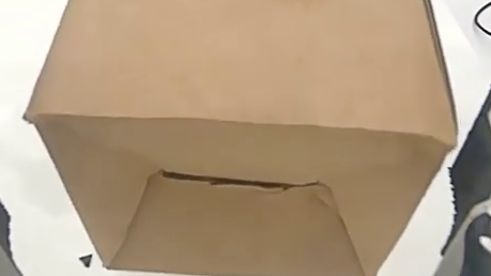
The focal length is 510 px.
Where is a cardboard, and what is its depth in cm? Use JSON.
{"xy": [224, 120], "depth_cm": 9.3}
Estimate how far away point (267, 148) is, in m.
0.10
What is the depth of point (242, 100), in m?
0.10
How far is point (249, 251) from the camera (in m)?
0.14
